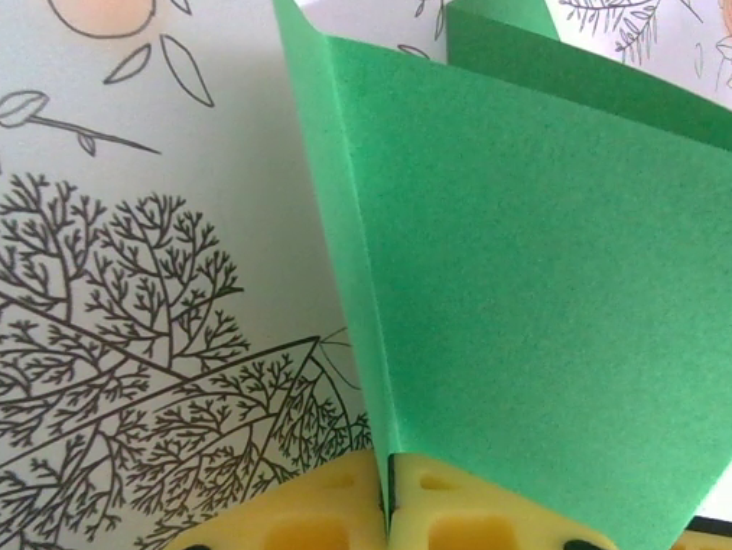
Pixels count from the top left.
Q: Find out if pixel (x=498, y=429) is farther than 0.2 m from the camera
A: No.
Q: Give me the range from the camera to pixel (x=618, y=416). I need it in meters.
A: About 0.088 m.
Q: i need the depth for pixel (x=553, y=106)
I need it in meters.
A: About 0.075 m.
